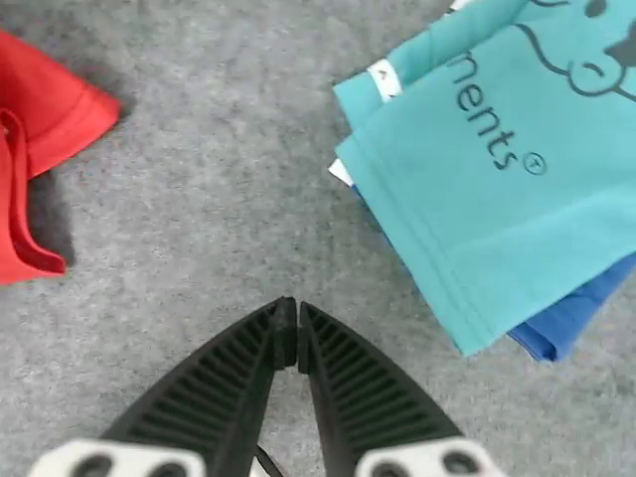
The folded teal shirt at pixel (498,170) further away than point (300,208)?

No

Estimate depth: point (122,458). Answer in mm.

The camera is 71 millimeters from point (122,458).

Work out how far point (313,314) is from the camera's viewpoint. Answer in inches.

Approximately 5.0 inches.

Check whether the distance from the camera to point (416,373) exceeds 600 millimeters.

No

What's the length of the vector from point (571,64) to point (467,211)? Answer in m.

About 0.082 meters apart.

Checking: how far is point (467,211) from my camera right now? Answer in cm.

That's 20.1 centimeters.

